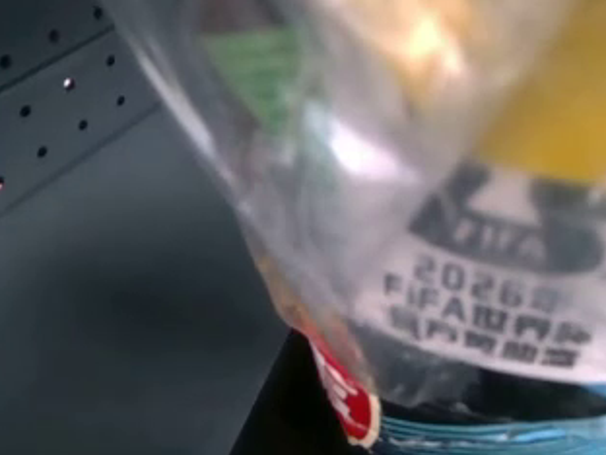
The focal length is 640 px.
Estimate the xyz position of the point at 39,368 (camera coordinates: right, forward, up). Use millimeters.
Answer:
(-101, 266, -56)

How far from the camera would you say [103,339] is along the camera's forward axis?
0.275 metres

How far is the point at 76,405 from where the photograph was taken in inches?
10.04

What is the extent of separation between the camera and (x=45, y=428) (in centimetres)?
24.8

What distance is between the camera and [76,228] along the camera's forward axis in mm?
318

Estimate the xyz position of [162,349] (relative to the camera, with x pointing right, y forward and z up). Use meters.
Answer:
(-0.056, 0.272, -0.050)

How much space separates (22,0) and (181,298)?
142 millimetres

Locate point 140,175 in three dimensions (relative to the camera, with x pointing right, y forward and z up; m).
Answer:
(-0.079, 0.343, 0.025)

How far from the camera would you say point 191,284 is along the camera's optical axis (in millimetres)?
296

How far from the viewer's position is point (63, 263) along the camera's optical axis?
0.303 meters

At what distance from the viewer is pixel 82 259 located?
12.01 inches

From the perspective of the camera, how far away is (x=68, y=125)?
13.50 inches

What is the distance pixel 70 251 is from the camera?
30.8 centimetres
